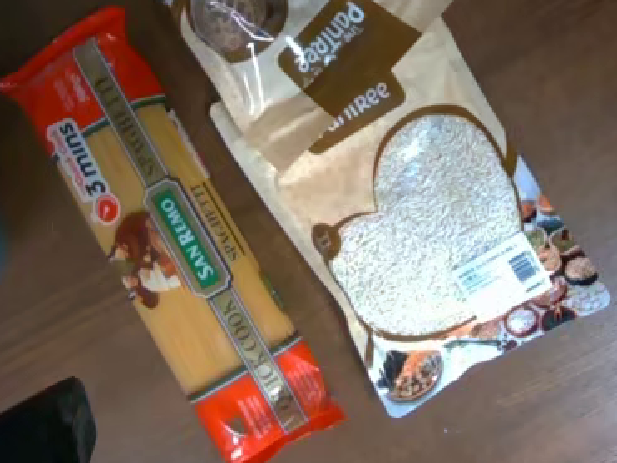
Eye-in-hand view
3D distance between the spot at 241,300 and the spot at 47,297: 0.156 m
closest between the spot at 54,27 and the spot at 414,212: the spot at 414,212
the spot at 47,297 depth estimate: 0.409 m
